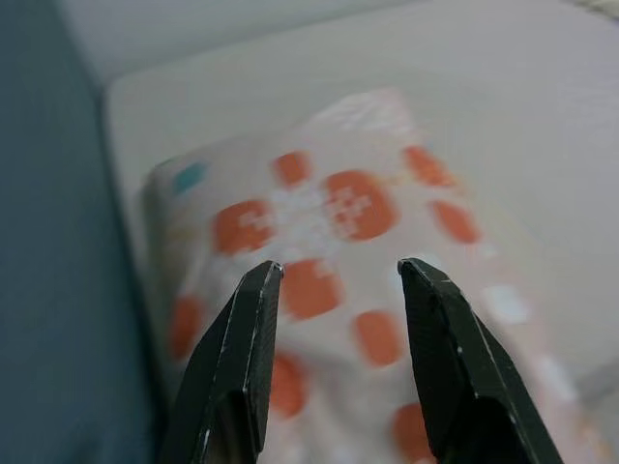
Q: Which has the larger depth value, pixel (333, 418) or pixel (300, 203)?
A: Between pixel (300, 203) and pixel (333, 418), the one that lies farther from the camera is pixel (300, 203).
Q: Which has the larger depth value, pixel (409, 245) or pixel (222, 70)?
A: Between pixel (222, 70) and pixel (409, 245), the one that lies farther from the camera is pixel (222, 70).
Q: Which has the larger depth value, the pillow at (329, 208) or pixel (368, 421)?
A: Between pixel (368, 421) and the pillow at (329, 208), the one that lies farther from the camera is the pillow at (329, 208).
Q: Which has the larger depth value, pixel (378, 186) or pixel (107, 69)?
A: Between pixel (107, 69) and pixel (378, 186), the one that lies farther from the camera is pixel (107, 69).
Q: Not the pixel distance, the real one: how far is pixel (107, 69) from pixel (409, 245) (mm)?
A: Pixel (107, 69) and pixel (409, 245) sit about 747 millimeters from each other.
Q: Find the distance between the pillow at (329, 208) and pixel (300, 203). Use mm.
A: The pillow at (329, 208) and pixel (300, 203) are 29 millimeters apart.
